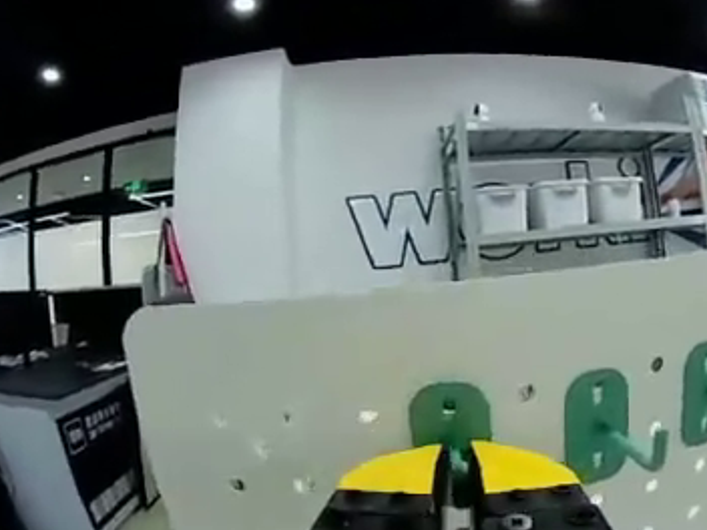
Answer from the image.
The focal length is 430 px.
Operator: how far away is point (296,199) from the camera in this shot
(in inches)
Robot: 103.2
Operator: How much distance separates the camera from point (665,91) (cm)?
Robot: 212.3
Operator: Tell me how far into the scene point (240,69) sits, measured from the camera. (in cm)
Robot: 240.8
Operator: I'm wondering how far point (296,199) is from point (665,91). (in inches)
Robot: 102.4
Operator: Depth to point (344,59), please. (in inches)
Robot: 104.5
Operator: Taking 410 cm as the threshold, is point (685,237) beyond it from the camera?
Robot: No
